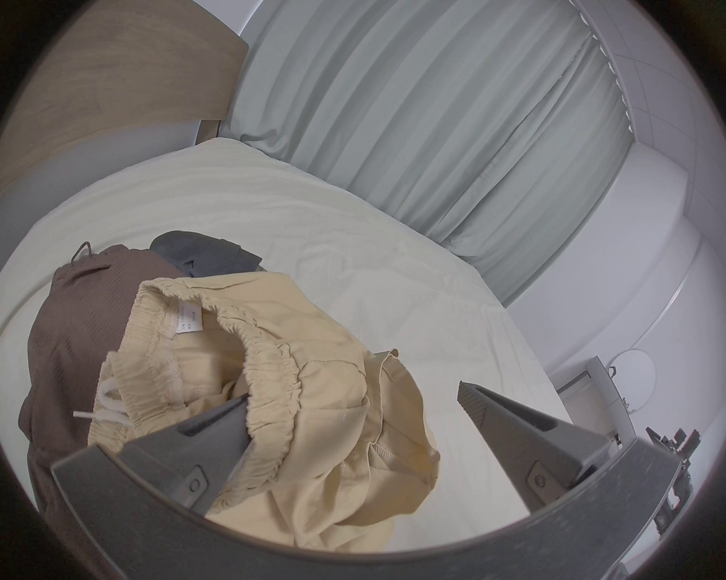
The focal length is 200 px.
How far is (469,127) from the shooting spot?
0.806m

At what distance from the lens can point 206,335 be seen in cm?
13.9

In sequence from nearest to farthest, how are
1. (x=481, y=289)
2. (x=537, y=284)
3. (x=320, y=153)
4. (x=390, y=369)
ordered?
1. (x=390, y=369)
2. (x=320, y=153)
3. (x=481, y=289)
4. (x=537, y=284)

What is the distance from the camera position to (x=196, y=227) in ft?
0.865

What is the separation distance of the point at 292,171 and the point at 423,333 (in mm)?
858

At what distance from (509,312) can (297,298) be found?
91.33 inches

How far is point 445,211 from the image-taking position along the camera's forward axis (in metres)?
1.178

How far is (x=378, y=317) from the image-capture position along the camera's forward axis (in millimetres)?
374

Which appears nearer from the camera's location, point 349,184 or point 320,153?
point 320,153

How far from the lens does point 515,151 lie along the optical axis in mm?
841

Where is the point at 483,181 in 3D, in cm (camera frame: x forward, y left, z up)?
(100.1, -74.4, 68.0)

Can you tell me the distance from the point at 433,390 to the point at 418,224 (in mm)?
1165

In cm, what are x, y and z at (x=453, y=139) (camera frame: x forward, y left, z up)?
(85.2, -50.1, 83.9)

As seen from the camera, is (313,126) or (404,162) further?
(404,162)

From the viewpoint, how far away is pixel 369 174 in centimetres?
98.4

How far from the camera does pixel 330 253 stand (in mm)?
443

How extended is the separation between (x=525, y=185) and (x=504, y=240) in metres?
0.464

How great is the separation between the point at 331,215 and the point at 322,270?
12.55 inches

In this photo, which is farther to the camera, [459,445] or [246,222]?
[246,222]

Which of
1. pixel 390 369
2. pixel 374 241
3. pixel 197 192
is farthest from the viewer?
pixel 374 241

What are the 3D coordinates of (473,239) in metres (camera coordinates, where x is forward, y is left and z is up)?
(1.313, -0.816, 0.378)

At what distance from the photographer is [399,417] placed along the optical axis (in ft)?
0.532

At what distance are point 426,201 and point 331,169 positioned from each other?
0.617 metres
